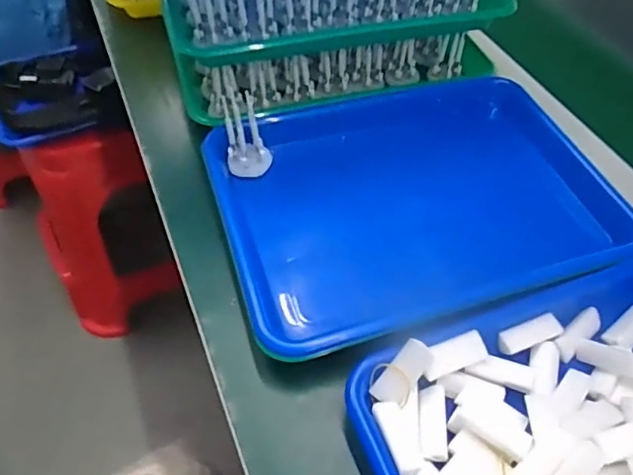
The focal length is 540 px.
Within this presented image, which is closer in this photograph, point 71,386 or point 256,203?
point 256,203

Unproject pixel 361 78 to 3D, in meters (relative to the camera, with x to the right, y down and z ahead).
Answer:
(0.049, -0.171, 0.577)

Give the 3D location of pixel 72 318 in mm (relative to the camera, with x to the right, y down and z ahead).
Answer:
(-502, 167, 1160)

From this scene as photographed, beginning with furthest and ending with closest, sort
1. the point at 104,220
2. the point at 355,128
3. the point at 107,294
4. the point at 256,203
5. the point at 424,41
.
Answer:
the point at 107,294
the point at 104,220
the point at 424,41
the point at 355,128
the point at 256,203

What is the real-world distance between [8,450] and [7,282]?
0.338 metres

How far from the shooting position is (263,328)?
1.225 ft

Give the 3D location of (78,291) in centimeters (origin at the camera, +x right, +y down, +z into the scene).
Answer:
(-48.3, 11.1, 114.8)

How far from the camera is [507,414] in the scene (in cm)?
33.7

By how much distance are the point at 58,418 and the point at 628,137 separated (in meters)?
2.069

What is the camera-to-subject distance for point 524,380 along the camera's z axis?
35.3 centimetres

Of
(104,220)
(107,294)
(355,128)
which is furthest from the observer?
(107,294)

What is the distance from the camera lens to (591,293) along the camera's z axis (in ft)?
1.316

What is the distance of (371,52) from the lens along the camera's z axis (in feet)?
1.851

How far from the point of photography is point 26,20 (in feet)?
3.613

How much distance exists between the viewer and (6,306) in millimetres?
1167

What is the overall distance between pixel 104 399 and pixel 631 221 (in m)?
1.101

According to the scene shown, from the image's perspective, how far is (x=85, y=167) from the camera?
982 mm

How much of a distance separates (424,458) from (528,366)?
9.9 centimetres

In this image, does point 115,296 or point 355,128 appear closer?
point 355,128

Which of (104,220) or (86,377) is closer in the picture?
(104,220)

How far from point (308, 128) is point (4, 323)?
0.920 metres

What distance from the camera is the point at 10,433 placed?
109.4 cm

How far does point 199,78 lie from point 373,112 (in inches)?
7.25
